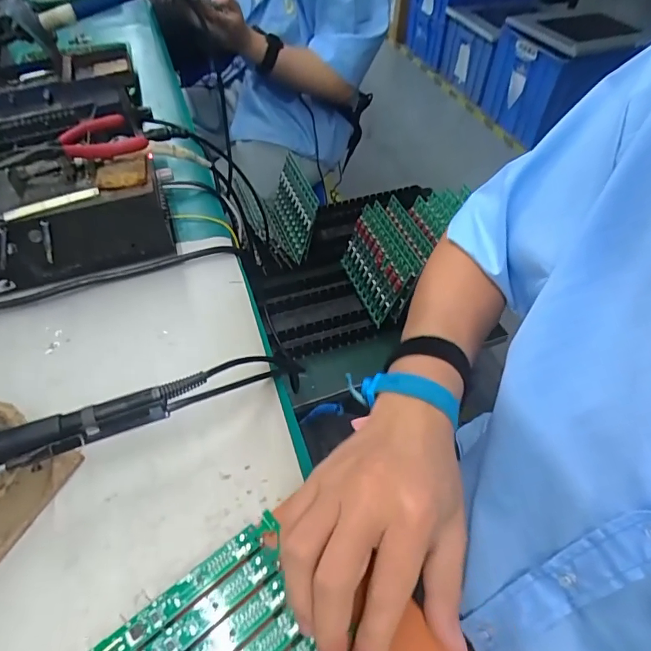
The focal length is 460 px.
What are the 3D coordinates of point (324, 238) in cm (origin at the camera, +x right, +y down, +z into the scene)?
(-0.3, -16.3, 85.6)

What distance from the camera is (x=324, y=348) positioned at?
71.9cm

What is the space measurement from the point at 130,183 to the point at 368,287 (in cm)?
41.7

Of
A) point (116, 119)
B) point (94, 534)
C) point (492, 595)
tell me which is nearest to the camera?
point (94, 534)

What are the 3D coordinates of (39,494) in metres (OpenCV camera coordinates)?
(-0.185, 0.109, 0.298)

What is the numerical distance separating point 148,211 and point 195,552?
10.89 inches

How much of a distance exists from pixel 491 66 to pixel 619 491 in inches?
90.93

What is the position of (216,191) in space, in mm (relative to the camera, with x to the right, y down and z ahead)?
(-124, -152, 522)

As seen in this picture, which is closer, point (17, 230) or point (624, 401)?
point (624, 401)

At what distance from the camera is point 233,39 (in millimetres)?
773

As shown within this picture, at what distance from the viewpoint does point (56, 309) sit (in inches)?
15.50

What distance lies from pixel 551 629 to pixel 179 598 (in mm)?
261

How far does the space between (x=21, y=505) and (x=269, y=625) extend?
17.3cm

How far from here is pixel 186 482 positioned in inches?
12.28

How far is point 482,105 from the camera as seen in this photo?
216.9cm

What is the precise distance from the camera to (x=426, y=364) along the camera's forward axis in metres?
0.336

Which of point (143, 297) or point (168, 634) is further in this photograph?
point (143, 297)

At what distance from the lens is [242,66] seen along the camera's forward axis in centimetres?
102.6

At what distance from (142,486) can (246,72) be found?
95.0 centimetres

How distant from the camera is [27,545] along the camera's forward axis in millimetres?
282

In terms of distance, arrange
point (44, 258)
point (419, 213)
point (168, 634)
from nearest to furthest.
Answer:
point (168, 634), point (44, 258), point (419, 213)

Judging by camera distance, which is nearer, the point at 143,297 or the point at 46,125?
the point at 143,297

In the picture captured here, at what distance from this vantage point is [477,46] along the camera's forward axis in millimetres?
2153
